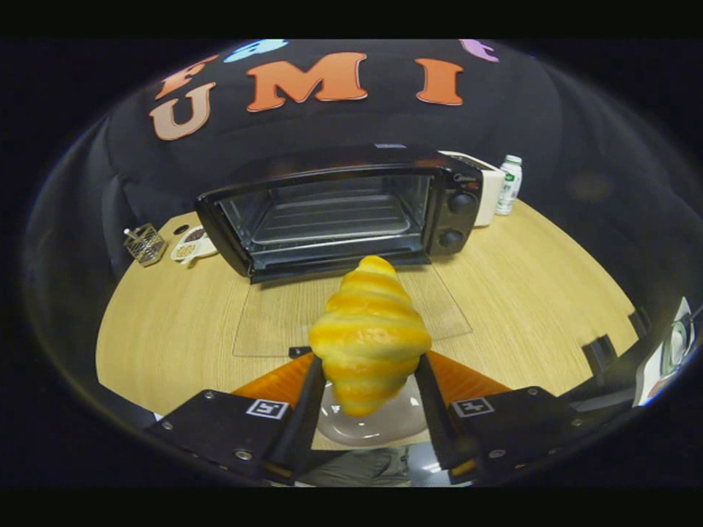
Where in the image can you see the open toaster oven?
[336,212]

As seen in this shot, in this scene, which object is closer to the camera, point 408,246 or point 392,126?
point 408,246

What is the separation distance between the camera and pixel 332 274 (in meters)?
0.37

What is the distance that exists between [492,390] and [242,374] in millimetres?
290

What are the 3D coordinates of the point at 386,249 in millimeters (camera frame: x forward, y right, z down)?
(364, 59, -23)

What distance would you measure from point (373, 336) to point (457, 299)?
268mm

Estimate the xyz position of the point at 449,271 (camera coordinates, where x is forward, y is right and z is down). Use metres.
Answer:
(0.373, 0.188, 0.013)

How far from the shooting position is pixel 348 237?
353 millimetres

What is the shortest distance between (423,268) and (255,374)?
1.091ft

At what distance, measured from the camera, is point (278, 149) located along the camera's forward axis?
73.6 cm

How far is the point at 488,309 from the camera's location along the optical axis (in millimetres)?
302

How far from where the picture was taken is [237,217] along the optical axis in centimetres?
28.7

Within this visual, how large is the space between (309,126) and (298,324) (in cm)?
75.9

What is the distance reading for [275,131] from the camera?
679 mm

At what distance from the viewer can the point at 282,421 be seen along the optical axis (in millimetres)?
62

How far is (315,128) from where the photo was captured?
0.69 m

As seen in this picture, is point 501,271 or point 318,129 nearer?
point 501,271

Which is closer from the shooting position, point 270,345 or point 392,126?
point 270,345
